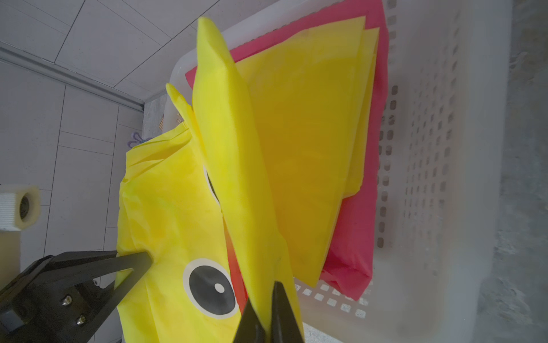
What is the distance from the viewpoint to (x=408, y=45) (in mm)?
185

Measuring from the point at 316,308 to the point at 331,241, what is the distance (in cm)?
5.1

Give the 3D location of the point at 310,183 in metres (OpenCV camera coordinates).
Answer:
(0.033, 0.004, 0.147)

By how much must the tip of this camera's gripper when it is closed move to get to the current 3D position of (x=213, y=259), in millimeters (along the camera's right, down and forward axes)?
(-48, 16, 74)

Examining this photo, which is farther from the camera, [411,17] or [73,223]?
[73,223]

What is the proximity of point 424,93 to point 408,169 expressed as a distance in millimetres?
70

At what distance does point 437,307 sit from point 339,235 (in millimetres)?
64

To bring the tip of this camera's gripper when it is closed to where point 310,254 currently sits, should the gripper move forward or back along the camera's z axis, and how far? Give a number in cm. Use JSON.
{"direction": "forward", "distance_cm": 4.7}

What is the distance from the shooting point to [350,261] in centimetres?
14.7

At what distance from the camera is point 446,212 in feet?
0.372

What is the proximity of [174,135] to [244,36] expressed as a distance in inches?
5.40

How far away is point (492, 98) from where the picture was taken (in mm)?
104

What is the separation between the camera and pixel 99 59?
46.3cm

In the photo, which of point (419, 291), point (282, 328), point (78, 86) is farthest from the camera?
point (78, 86)

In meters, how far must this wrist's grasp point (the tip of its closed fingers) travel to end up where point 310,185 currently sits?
0.076

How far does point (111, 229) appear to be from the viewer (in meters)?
0.613

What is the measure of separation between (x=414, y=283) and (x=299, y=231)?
0.306 feet

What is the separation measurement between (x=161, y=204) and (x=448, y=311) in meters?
0.239

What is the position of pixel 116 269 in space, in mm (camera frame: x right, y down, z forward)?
(-155, 87, 197)

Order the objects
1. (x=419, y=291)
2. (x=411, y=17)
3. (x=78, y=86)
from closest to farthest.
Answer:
1. (x=419, y=291)
2. (x=411, y=17)
3. (x=78, y=86)

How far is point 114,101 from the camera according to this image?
0.612 m

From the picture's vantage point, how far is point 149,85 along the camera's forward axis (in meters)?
0.558

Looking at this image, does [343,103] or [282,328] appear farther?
[343,103]

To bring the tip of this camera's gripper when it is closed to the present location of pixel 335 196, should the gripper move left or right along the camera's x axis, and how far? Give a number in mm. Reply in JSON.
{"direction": "right", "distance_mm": 49}

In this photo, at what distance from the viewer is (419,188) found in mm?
164

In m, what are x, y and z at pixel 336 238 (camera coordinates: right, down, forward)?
(0.054, 0.044, 0.152)

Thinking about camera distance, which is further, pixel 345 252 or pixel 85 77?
pixel 85 77
